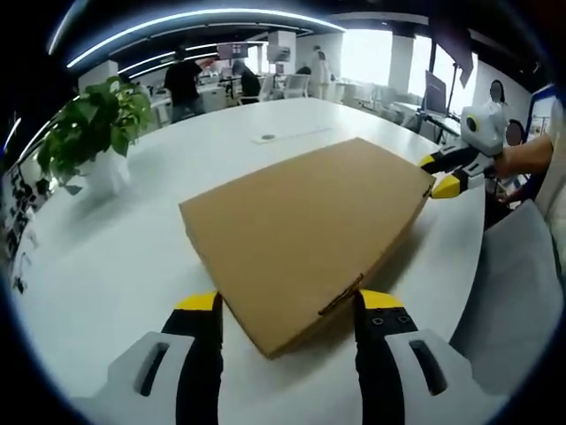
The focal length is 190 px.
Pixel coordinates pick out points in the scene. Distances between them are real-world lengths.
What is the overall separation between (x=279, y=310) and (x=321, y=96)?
381.7 cm

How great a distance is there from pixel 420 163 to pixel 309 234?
240mm

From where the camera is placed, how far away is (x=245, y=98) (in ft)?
7.35

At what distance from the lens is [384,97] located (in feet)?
11.72

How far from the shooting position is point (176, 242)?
0.24 m

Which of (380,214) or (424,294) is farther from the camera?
(424,294)

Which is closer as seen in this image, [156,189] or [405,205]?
[405,205]

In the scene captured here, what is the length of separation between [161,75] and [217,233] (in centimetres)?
656.2

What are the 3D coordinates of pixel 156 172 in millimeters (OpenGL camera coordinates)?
(-352, 103, -394)

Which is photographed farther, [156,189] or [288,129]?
[288,129]

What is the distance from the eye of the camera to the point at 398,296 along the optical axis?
0.18m

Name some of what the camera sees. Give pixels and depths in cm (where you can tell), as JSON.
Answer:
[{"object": "potted plant", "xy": [93, 133]}, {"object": "white table", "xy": [115, 266]}, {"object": "flat brown cardboard shoe box", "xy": [300, 235], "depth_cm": 13.1}]

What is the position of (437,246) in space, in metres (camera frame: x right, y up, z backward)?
(0.242, -0.058, -0.232)

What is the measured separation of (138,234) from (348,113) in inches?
37.59

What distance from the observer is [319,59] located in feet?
8.34

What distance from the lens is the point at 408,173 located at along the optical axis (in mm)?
211

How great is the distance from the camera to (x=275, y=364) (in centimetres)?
13.4

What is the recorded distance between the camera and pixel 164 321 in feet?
0.50
